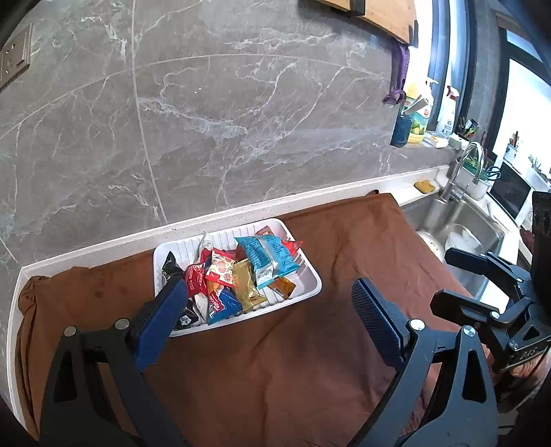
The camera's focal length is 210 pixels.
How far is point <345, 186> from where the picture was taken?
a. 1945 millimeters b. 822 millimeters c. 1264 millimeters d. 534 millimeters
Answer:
d
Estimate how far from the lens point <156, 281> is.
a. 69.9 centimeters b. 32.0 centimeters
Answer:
b
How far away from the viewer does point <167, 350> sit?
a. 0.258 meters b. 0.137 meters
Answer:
a
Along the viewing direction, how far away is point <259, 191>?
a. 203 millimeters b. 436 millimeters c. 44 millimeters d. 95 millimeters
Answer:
b
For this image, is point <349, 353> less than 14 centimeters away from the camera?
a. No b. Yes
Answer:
a
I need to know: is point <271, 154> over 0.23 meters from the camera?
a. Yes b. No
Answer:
a
